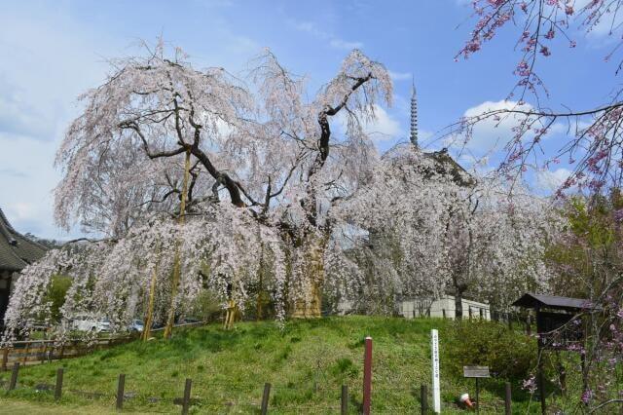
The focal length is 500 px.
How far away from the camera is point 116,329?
17.5 metres

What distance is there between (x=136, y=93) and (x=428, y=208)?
10.8 m

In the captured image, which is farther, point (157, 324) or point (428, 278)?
point (157, 324)

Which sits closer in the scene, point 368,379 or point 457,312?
point 368,379

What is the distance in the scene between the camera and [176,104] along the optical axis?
15680mm

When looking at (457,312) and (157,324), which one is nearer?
(457,312)

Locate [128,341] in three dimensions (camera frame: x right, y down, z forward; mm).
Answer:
(-6886, 5050, 18984)

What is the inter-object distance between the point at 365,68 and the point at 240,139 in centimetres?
524

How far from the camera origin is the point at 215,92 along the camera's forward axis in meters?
16.2

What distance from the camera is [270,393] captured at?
424 inches

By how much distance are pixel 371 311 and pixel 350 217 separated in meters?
7.34

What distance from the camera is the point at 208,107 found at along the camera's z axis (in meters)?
16.0

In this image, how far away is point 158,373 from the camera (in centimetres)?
1280

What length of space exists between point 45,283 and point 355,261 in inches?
404

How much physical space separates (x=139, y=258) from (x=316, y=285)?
6.07m

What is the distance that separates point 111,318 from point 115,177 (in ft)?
16.2

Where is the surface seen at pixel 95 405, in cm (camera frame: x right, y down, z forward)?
(-478, 440, 1116)

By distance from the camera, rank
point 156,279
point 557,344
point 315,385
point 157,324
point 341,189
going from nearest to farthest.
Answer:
point 557,344 → point 315,385 → point 156,279 → point 341,189 → point 157,324

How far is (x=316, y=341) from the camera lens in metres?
13.8

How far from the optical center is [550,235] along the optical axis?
19.3m

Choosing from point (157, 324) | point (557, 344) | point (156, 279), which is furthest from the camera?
point (157, 324)

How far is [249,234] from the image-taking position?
14.4 m

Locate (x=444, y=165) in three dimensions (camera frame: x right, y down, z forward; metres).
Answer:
(5.52, -1.76, 20.89)
